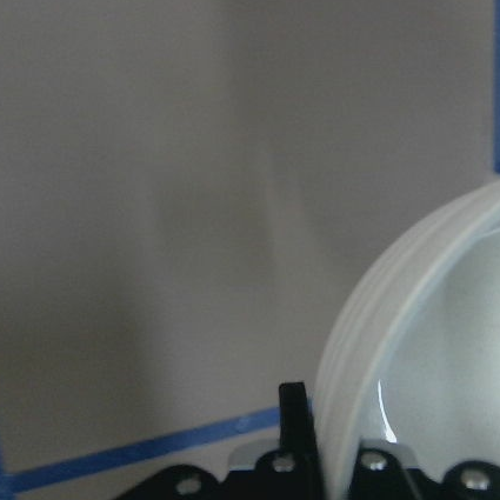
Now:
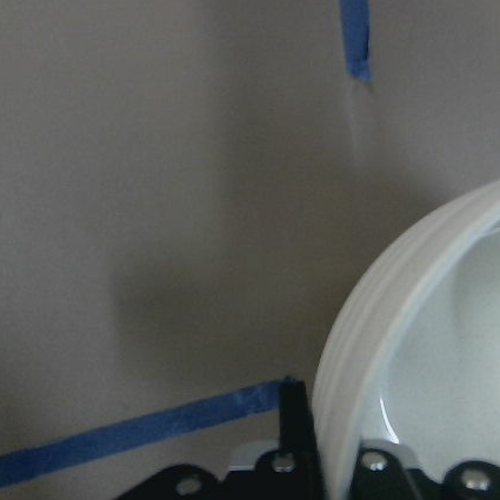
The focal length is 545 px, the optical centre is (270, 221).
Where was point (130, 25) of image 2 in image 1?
[257, 114]
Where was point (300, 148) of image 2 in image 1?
[372, 196]
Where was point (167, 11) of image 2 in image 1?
[283, 103]
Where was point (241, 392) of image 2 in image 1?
hidden
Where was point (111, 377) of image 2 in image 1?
[239, 361]
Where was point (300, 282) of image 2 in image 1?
hidden
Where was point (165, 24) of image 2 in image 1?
[281, 112]
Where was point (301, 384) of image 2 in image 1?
on the gripper
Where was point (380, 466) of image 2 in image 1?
on the gripper
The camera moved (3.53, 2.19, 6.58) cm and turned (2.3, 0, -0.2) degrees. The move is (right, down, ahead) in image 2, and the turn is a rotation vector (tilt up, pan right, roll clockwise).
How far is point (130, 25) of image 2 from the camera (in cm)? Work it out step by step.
Same point in image 1: (257, 114)
Lens distortion: small
Without the rotation = (257, 114) rotated by (-2.3, 0, 0.2) degrees = (257, 137)
Shift in x = 257 - 130 = 127 px
Pixels from centre = 257 - 270 = -13 px
Depth = (focal length · move right - pixels from centre · move ahead) / shift = (545 · 3.53 - (-13) · 6.58) / 127 = (1923.85 - (-85.54)) / 127 = 2009.39 / 127 = 15.8 cm
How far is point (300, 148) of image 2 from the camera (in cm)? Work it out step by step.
Same point in image 1: (372, 196)
Lens distortion: small
Without the rotation = (372, 196) rotated by (-2.3, 0, 0.2) degrees = (372, 218)
Shift in x = 372 - 300 = 72 px
Pixels from centre = 372 - 270 = 102 px
Depth = (focal length · move right - pixels from centre · move ahead) / shift = (545 · 3.53 - 102 · 6.58) / 72 = (1923.85 - 671.16) / 72 = 1252.69 / 72 = 17.4 cm
